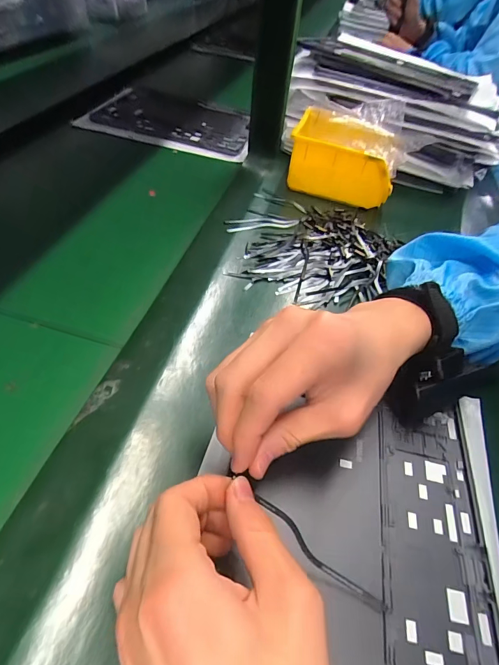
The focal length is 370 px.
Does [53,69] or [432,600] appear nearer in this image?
[432,600]

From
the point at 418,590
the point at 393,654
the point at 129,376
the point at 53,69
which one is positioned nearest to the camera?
the point at 393,654

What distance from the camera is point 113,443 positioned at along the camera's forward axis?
249 mm

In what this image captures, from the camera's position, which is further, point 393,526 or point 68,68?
point 68,68

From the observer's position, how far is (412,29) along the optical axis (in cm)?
101.4

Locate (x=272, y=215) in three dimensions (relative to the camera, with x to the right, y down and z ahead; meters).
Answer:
(0.028, -0.144, 0.458)

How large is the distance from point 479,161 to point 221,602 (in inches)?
23.29

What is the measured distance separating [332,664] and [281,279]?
0.297 meters

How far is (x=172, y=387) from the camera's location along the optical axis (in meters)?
0.284

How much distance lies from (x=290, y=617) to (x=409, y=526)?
0.430 feet

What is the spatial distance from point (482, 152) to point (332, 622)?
56.4cm

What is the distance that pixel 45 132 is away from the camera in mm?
577

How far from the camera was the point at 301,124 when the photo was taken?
0.500m

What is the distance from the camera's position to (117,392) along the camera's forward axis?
27.3cm

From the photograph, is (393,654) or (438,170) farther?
(438,170)

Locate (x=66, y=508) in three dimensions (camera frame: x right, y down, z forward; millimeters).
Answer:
(-109, 104, 220)

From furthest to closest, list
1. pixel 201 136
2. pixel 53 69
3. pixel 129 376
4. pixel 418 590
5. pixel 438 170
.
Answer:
pixel 53 69
pixel 201 136
pixel 438 170
pixel 129 376
pixel 418 590

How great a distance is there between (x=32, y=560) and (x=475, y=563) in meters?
0.258

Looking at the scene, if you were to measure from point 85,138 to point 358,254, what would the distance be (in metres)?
0.475

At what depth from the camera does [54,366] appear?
0.299 metres

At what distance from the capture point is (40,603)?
0.629 ft

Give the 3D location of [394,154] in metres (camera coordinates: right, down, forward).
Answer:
(0.194, -0.238, 0.497)

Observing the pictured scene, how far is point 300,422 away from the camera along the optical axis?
20.6 cm
